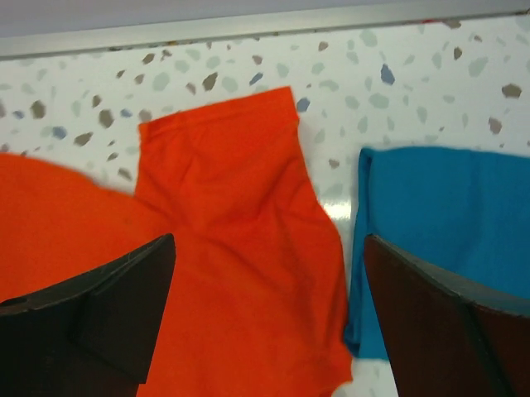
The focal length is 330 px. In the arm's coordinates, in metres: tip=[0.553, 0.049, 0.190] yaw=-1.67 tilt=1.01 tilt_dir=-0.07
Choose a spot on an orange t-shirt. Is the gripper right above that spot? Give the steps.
Orange t-shirt: at (254, 320)
Spot straight below the gripper: (277, 244)
Offset right in the picture ~ -0.021 m
Offset up in the picture ~ -0.071 m
Picture right, in the arm's axes = (cos(yaw), sin(yaw)) = (cos(-1.67), sin(-1.67)) = (-0.099, -0.995)
Picture up, in the arm's axes = (-sin(yaw), cos(yaw)) = (0.995, -0.099)
Move = offset right * picture right + offset up * picture up = -0.021 * (-0.099, -0.995) + (-0.071) * (0.995, -0.099) = (-0.069, 0.028) m
Target = tip + move = (0.553, 0.049) + (-0.069, 0.028) = (0.484, 0.077) m
Length of the move = sqrt((-0.069)**2 + 0.028**2) = 0.074 m
Lined up (within 0.02 m)? 0.074 >= 0.02, so no
